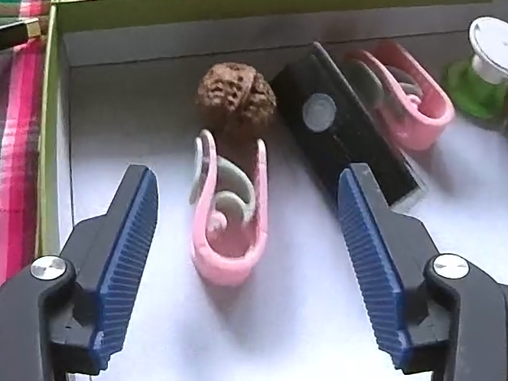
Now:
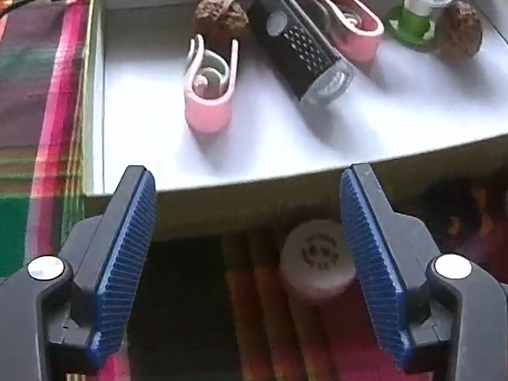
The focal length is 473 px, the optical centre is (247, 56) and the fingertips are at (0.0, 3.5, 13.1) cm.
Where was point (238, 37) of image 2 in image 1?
[264, 134]
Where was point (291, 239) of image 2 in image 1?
out of view
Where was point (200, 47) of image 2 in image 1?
[211, 155]
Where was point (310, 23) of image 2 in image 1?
[362, 107]
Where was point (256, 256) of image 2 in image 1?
out of view
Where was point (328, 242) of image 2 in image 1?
out of view
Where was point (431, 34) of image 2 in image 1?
[501, 105]
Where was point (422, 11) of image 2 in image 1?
[495, 79]
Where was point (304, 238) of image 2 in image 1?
out of view
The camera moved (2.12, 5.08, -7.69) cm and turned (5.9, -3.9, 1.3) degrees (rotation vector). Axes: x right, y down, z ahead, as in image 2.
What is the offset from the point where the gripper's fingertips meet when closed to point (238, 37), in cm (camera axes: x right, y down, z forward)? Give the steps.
In image 1: (264, 134)
Lens distortion: small
Without the rotation = (264, 134) rotated by (-5.9, 3.9, -1.3) degrees = (300, 185)
Shift in y = 185 - 37 = 148 px
Pixels from centre = 185 - 56 = 129 px
Depth = (focal length · move down - pixels from centre · move ahead) / shift = (473 · 5.08 - 129 · (-7.69)) / 148 = (2402.84 - (-992.01)) / 148 = 3394.85 / 148 = 22.9 cm
Right of the camera = (x - centre x) · depth / focal length = (238 - 247) · 22.9 / 473 = -0.4 cm
Down from the camera = (y - centre y) · depth / focal length = (37 - 56) · 22.9 / 473 = -0.9 cm
Offset = (right, down, depth) - fingertips = (-0.4, -0.9, 22.9) - (0.0, 3.5, 13.1) = (-0.4, -4.4, 9.8) cm
Between the fingers? no
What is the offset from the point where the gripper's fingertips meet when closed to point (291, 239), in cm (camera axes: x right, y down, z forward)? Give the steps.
In image 1: out of view, so can't triangulate
Depth by eye ≈ 15.1 cm
Right of the camera ≈ 1.5 cm
Down from the camera ≈ 6.2 cm
Offset = (right, down, depth) - fingertips = (1.5, 6.2, 15.1) - (0.0, 3.5, 13.1) = (1.5, 2.7, 2.0) cm
Between the fingers? no
